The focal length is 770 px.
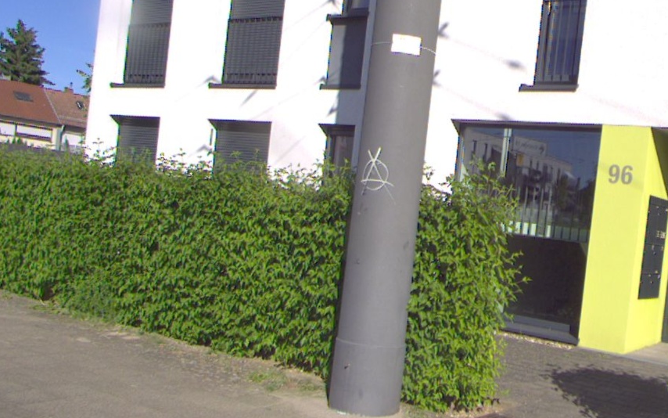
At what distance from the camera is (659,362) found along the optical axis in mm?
7736

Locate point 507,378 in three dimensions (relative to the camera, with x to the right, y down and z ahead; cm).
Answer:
(150, 141, 648)

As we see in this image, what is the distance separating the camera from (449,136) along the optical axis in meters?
9.84

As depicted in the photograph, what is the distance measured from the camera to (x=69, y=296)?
873 cm

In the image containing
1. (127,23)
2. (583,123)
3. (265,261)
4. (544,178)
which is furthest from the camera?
(127,23)

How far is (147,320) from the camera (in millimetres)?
7784

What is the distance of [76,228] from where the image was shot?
8.52 metres

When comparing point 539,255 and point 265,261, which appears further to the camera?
point 539,255

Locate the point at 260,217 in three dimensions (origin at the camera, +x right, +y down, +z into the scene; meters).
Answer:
(-0.60, 0.07, 6.80)

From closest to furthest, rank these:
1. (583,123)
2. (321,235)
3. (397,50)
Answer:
1. (397,50)
2. (321,235)
3. (583,123)

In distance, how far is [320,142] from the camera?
37.2 feet

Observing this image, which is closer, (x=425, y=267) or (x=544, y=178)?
(x=425, y=267)

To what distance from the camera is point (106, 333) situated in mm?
7771

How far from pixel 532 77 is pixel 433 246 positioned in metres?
4.23

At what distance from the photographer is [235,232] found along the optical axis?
7083 mm

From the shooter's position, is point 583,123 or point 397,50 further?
point 583,123

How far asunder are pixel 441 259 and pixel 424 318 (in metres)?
0.46

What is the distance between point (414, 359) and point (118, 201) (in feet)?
12.3

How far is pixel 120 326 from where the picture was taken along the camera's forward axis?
800 cm

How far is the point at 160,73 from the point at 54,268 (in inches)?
232

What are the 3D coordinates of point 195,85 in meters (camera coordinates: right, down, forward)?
(-2.17, -1.91, 13.14)

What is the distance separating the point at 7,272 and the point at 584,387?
674cm

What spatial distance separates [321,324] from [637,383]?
9.78 feet
